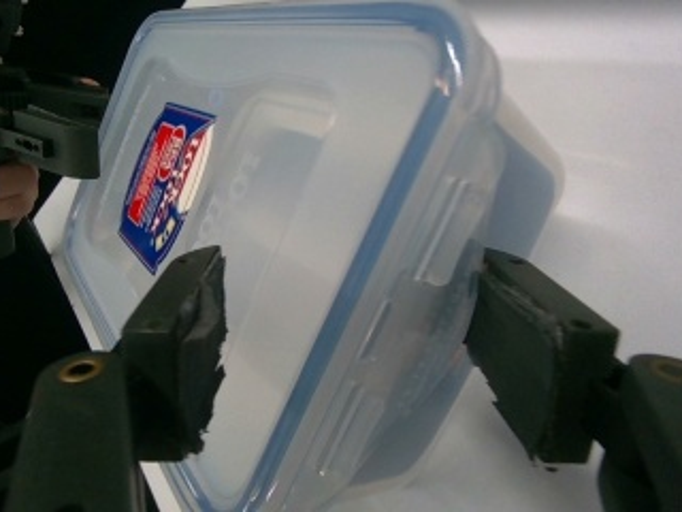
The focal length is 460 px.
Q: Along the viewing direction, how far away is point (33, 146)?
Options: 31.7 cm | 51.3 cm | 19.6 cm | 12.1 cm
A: 19.6 cm
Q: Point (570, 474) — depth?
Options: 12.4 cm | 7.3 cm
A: 12.4 cm
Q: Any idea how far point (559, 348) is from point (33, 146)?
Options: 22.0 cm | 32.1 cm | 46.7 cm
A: 22.0 cm
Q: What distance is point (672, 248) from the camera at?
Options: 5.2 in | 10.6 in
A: 5.2 in
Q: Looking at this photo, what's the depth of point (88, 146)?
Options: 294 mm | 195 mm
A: 195 mm
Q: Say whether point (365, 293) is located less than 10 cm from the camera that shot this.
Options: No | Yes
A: Yes
